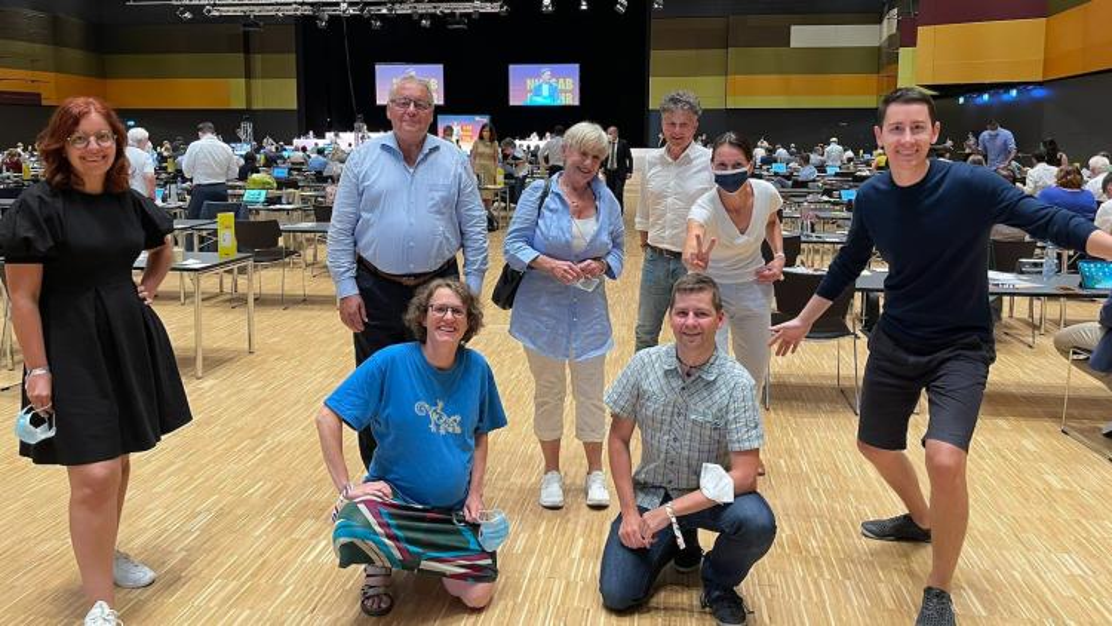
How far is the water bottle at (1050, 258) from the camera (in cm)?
608.2
